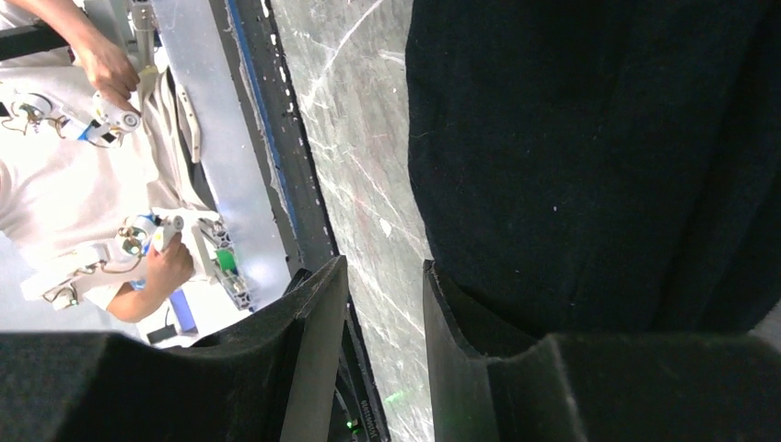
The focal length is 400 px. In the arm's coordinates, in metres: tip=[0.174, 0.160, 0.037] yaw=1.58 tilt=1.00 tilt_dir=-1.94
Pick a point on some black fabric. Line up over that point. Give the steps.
Black fabric: pixel (546, 156)
Going straight down, the gripper lands at: (436, 246)
Error right in the image ≈ 0.044 m
Error up in the image ≈ 0.055 m
Image right, in the arm's axes = (cos(yaw), sin(yaw)) = (cos(1.58), sin(1.58)) = (-0.009, 1.000)
Image up, in the arm's axes = (-sin(yaw), cos(yaw)) = (-1.000, -0.009)
Move = error right * image right + error up * image up = 0.044 * (-0.009, 1.000) + 0.055 * (-1.000, -0.009) = (-0.055, 0.044) m
Goal = tip + move = (0.174, 0.160) + (-0.055, 0.044) = (0.119, 0.204) m
Length of the move = sqrt((-0.055)^2 + 0.044^2) = 0.070 m
Lined up before moving (within 0.02 m)? 0.070 >= 0.02, so no
